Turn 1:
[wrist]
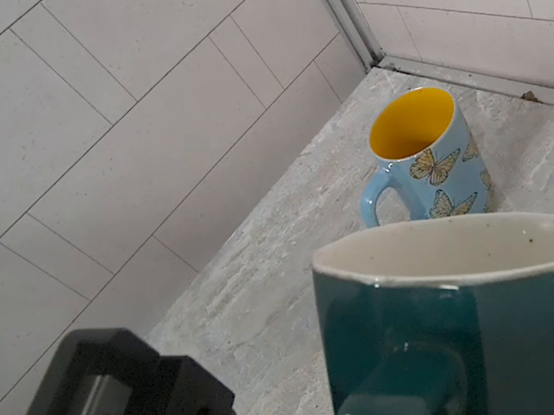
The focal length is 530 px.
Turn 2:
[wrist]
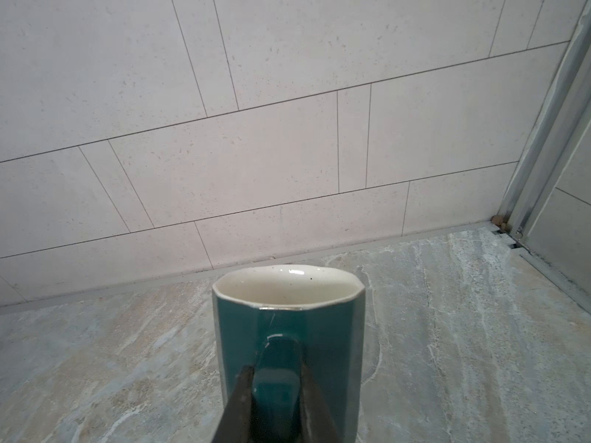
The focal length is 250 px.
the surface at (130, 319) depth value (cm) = 31.4
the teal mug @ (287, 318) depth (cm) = 10.2
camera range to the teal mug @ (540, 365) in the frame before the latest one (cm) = 10.0
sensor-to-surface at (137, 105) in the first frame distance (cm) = 67.8
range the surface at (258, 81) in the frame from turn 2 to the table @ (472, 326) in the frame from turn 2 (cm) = 32.9
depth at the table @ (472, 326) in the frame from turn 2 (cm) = 26.3
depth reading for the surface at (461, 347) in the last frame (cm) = 24.7
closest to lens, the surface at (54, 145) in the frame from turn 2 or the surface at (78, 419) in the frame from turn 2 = surface at (78, 419) in the frame from turn 2
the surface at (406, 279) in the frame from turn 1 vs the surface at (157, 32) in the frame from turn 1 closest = surface at (406, 279) in the frame from turn 1
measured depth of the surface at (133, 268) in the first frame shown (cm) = 73.4
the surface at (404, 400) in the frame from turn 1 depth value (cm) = 9.0
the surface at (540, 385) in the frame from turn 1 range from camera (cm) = 10.0
